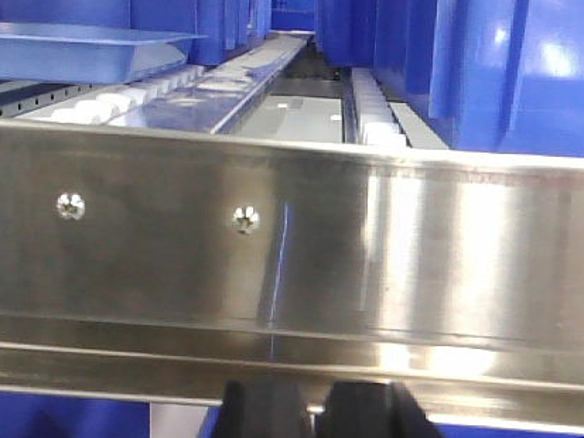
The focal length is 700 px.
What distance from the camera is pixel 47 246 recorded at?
0.233 m

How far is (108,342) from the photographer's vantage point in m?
0.247

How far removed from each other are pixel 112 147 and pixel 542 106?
22.6 centimetres

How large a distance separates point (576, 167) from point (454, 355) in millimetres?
76

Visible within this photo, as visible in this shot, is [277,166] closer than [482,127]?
Yes

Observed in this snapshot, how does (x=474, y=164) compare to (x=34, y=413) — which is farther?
(x=34, y=413)

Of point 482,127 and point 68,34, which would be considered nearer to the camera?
point 482,127

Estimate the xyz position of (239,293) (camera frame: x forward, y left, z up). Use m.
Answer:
(0.237, 0.018, -0.025)

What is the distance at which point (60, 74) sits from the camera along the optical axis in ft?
1.545

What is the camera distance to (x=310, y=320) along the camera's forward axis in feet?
0.780

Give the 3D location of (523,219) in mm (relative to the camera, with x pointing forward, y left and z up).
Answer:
(225, -76, 0)

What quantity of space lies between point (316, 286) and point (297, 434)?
141 millimetres

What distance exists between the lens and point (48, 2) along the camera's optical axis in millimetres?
725

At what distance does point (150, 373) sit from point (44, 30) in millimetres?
515

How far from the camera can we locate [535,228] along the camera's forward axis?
226 millimetres

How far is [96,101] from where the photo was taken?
0.433 metres

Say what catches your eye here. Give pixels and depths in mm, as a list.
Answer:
- stainless-steel railed rack shelf (311,264): 232 mm
- shallow glossy light-blue plastic tray (16,50): 465 mm

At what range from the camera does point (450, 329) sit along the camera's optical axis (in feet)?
0.778
